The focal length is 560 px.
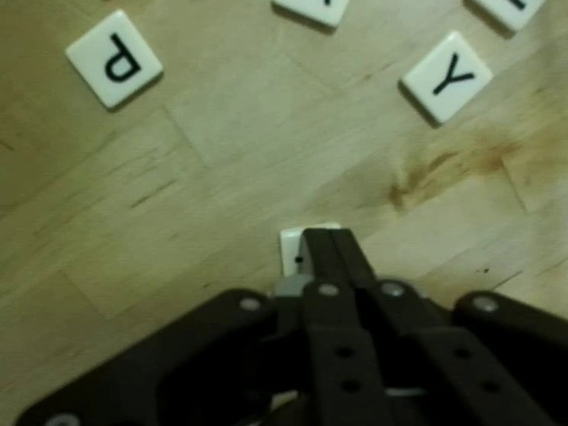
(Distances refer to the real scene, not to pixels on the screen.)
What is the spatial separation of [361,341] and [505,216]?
0.334 feet

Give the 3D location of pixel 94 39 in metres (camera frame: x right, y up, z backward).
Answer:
(-0.048, 0.044, -0.138)

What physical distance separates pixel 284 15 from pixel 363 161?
4.8 centimetres

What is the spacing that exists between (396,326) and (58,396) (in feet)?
0.213

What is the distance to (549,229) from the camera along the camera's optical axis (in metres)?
0.190

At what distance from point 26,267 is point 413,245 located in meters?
0.121

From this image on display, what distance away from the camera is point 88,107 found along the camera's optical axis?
0.487 ft

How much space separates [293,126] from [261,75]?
18 millimetres

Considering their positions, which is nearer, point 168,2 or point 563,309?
point 168,2

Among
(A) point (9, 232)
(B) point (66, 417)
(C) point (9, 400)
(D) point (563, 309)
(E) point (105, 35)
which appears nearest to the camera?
(B) point (66, 417)

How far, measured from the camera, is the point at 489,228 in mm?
186

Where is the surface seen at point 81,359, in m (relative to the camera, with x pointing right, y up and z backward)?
(-0.067, -0.049, -0.180)

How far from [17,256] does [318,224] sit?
0.092 metres

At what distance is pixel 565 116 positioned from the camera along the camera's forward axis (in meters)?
0.175

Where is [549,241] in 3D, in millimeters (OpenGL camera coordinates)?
(85, -9, -192)

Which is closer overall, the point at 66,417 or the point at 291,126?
the point at 66,417

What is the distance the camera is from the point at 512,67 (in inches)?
6.52

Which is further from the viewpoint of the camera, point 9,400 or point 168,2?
point 9,400

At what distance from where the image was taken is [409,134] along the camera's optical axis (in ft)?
0.552

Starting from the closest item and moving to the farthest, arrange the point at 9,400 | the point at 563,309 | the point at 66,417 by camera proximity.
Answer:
the point at 66,417 < the point at 9,400 < the point at 563,309

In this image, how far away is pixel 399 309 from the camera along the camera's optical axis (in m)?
0.123

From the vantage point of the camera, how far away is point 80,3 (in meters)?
0.138

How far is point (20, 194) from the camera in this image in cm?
15.4
